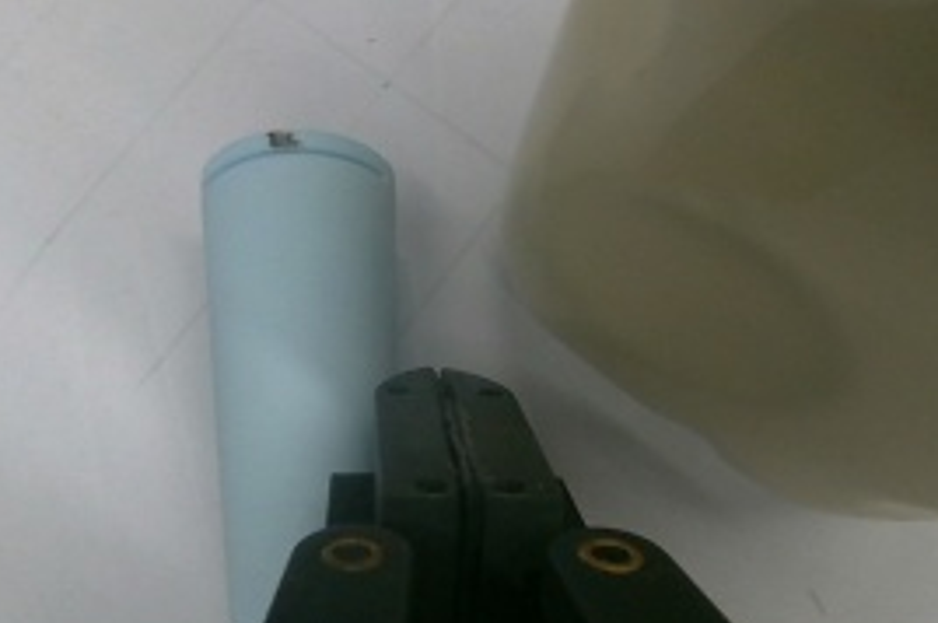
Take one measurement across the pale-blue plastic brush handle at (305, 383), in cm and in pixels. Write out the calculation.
Real size ≈ 2.1 cm
Edge pixels: (215, 383), (376, 383)
Size in pixels = 376 - 215 = 161 px
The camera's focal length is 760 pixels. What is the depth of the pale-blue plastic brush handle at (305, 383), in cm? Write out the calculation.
Distance = focal length * real size / size in pixels = 760 * 2.1 / 161 = 9.9 cm
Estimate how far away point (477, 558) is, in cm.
7.9
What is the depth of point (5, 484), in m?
0.13
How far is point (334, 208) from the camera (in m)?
0.09
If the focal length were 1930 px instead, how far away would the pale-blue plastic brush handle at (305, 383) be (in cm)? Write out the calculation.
Distance = focal length * real size / size in pixels = 1930 * 2.1 / 161 = 25.2 cm
